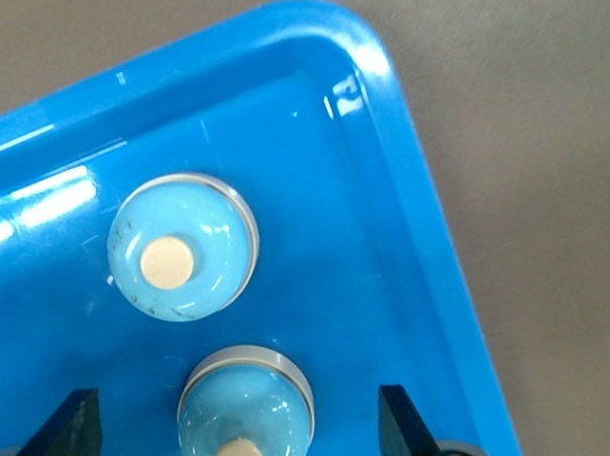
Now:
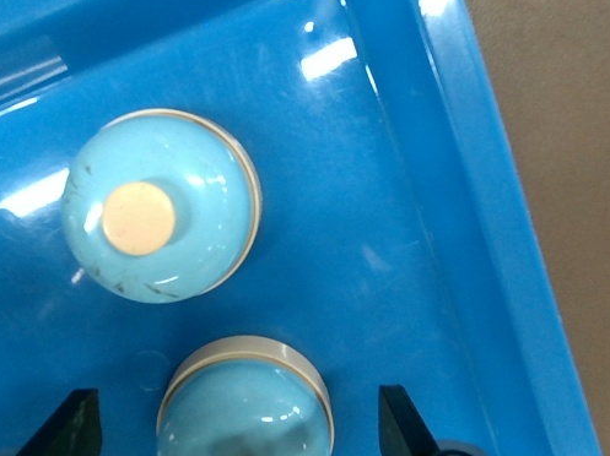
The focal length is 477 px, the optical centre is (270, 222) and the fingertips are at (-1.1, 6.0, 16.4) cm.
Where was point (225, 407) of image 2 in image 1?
[229, 400]
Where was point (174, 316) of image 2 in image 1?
[192, 329]
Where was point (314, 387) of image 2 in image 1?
[299, 387]
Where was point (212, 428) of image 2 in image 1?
[220, 415]
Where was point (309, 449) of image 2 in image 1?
[294, 434]
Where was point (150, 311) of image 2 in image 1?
[173, 326]
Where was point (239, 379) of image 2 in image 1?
[241, 379]
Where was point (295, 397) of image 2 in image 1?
[283, 394]
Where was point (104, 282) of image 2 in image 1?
[140, 306]
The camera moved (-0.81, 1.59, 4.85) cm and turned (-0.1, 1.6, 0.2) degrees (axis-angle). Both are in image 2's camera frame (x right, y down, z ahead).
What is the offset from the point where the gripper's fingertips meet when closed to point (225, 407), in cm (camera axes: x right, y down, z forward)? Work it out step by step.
Same point in image 1: (229, 400)
Lens distortion: small
Corrected for the turn = (229, 400) rotated by (0.1, -1.6, -0.2) degrees = (216, 400)
Shift in x = 216 − 225 = -9 px, too small to triangulate
Estimated depth ≈ 15.1 cm
Right of the camera = (x − centre x) × depth ÷ focal length = (225 − 270) × 15.1 ÷ 477 = -1.4 cm
Down from the camera = (y − centre y) × depth ÷ focal length = (407 − 222) × 15.1 ÷ 477 = 5.9 cm
From the fingertips = (right, down, depth) − fingertips = (-1.4, 5.9, 15.1) − (-1.1, 6.0, 16.4) = (-0.3, -0.1, -1.3) cm
Between the fingers? yes
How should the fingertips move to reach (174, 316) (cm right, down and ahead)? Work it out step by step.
Same point in image 1: (192, 329)
Lens distortion: small
Corrected for the turn = (192, 329) rotated by (0.1, -1.6, -0.2) degrees = (179, 329)
Shift in y = 329 − 316 = 13 px
Pixels from centre = 329 − 222 = 107 px
Depth = (focal length × move down − pixels from centre × move ahead) ÷ shift = (477 × 1.59 − 107 × 4.85) ÷ 13 = (758.43 − 518.95) ÷ 13 = 239.48 ÷ 13 = 18.4 cm
Right of the camera = (x − centre x) × depth ÷ focal length = (174 − 270) × 18.4 ÷ 477 = -3.7 cm
Down from the camera = (y − centre y) × depth ÷ focal length = (316 − 222) × 18.4 ÷ 477 = 3.6 cm
From the fingertips = (right, down, depth) − fingertips = (-3.7, 3.6, 18.4) − (-1.1, 6.0, 16.4) = (-2.6, -2.4, 2.0) cm
Between the fingers? no
